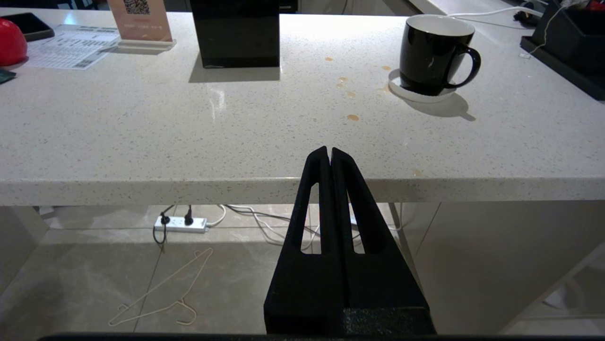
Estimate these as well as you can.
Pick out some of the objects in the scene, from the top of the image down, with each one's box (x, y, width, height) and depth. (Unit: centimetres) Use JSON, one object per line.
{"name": "black box", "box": [190, 0, 89, 68], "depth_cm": 49.9}
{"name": "black box", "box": [531, 0, 74, 74], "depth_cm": 52.0}
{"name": "black smartphone", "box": [1, 13, 54, 29], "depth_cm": 63.2}
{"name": "black mug", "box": [400, 15, 81, 81], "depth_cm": 41.9}
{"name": "white paper receipt", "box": [24, 25, 96, 45], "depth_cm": 59.6}
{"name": "black tray", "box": [520, 36, 85, 64], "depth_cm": 48.7}
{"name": "white coaster", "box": [389, 69, 67, 34], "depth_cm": 48.5}
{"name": "white power strip", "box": [154, 216, 55, 17], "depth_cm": 130.1}

